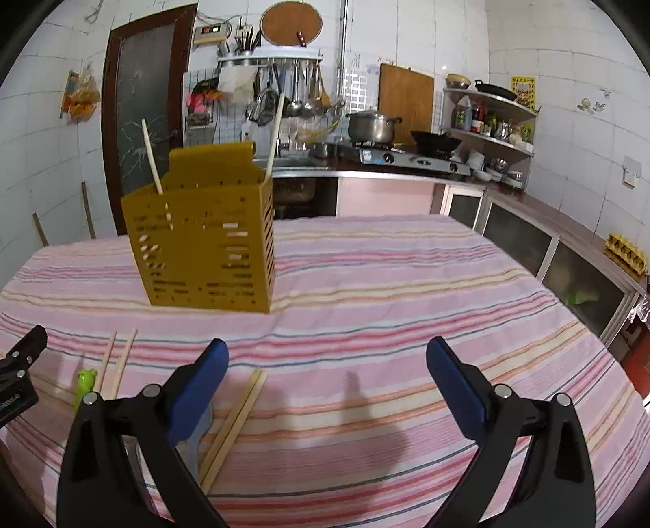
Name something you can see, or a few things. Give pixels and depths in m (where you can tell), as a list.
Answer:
- yellow holder [202, 243]: 0.214 m
- green utensil [85, 384]

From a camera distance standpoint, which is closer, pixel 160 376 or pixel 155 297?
pixel 160 376

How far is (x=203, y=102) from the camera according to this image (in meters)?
1.082

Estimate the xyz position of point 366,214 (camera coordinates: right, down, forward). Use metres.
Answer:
(0.194, -0.249, 1.167)

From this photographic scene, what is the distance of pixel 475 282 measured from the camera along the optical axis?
0.308 m

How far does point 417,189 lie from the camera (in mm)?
1181

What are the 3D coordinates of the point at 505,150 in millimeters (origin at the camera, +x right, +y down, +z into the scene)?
(1376, -894, 1400)

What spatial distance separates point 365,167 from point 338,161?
203 mm

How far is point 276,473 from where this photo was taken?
0.117m

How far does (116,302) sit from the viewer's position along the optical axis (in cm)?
23.4

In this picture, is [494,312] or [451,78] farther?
[451,78]

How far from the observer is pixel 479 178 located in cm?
138.2

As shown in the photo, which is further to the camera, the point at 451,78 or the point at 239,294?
the point at 451,78

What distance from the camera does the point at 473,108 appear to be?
1.304 meters

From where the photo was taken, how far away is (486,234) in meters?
1.286

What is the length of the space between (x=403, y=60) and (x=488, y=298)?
1749 mm

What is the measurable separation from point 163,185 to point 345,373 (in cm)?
29.1

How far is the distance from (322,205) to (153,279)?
3.259ft
